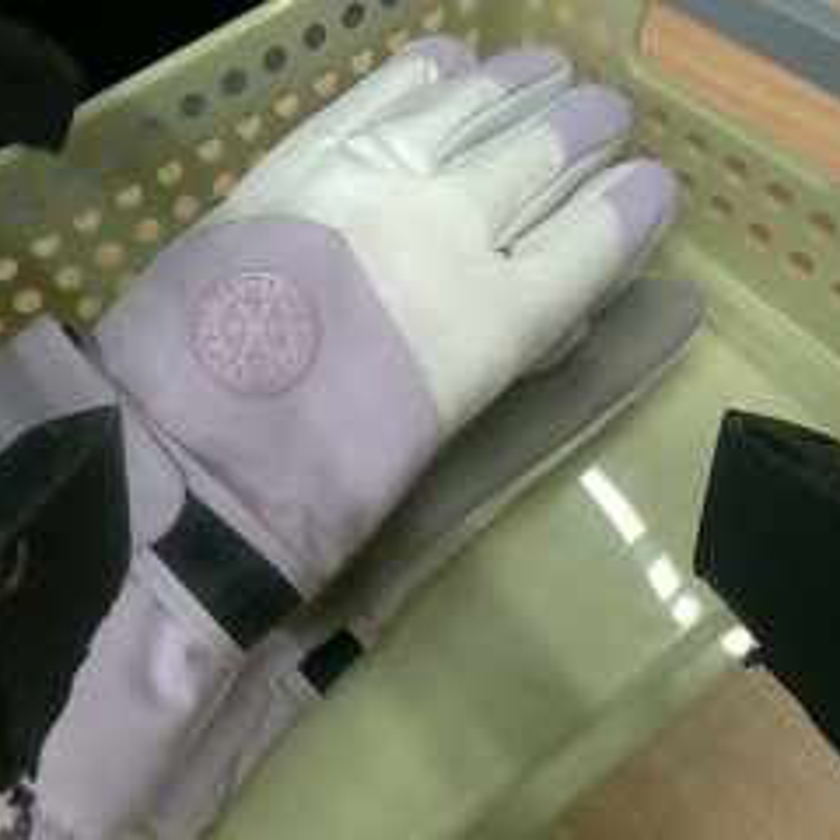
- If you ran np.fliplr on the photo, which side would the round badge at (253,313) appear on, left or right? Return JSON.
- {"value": "right"}
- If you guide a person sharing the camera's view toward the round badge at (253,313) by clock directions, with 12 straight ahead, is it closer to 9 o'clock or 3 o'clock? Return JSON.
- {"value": "9 o'clock"}
